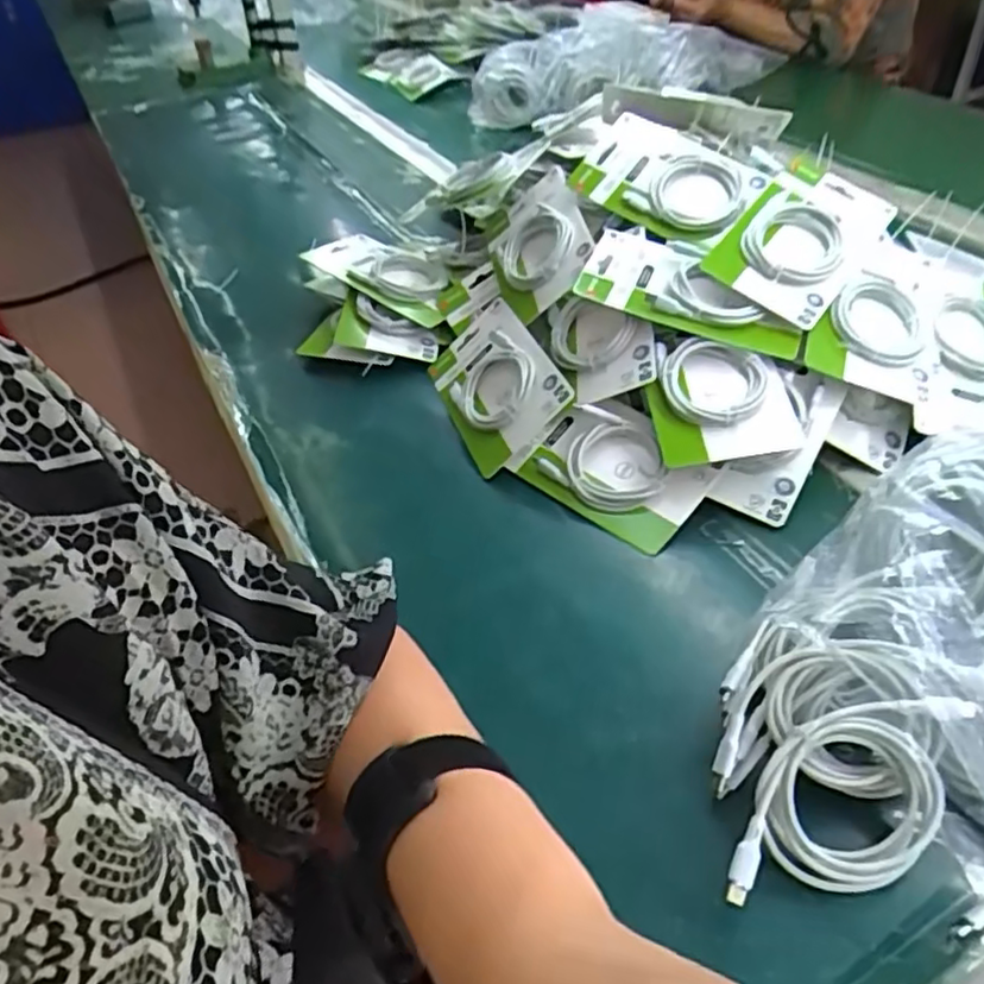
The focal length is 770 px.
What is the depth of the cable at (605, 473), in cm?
60.1
